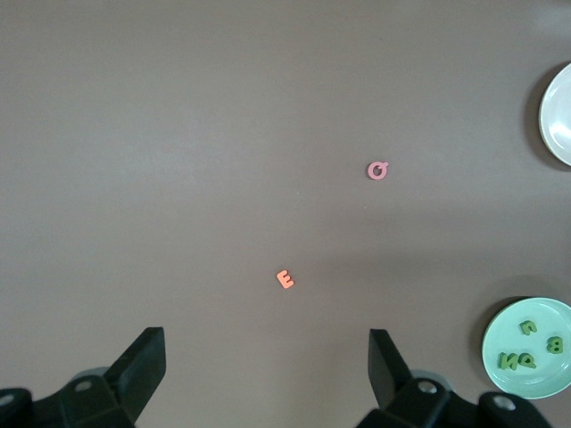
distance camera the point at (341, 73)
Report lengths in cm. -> Maybe 61.4 cm.
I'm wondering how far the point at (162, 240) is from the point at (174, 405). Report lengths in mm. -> approx 330 mm
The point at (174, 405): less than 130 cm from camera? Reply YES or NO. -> YES
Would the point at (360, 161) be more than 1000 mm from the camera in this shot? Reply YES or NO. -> NO
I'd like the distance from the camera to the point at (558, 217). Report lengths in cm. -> Approximately 64.4 cm.
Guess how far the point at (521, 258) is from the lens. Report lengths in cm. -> I'd estimate 65.1 cm.
